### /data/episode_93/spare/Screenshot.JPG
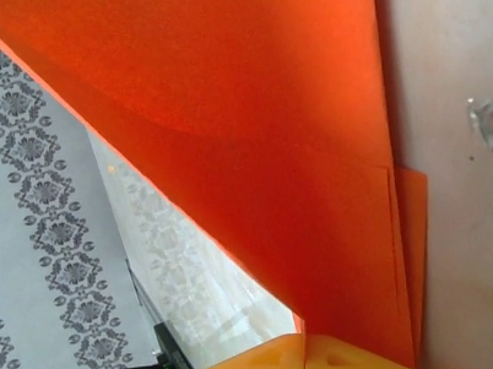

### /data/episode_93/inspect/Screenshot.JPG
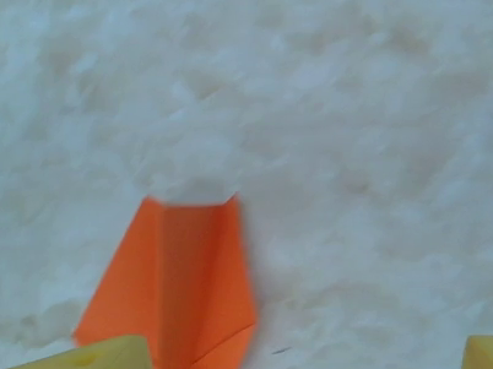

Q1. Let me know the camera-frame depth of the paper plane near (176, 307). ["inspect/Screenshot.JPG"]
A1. About 309 mm.

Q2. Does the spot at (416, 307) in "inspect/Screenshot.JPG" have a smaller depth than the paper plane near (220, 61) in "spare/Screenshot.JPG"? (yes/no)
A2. No.

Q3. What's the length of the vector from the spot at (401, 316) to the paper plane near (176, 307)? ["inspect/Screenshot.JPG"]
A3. About 140 mm.

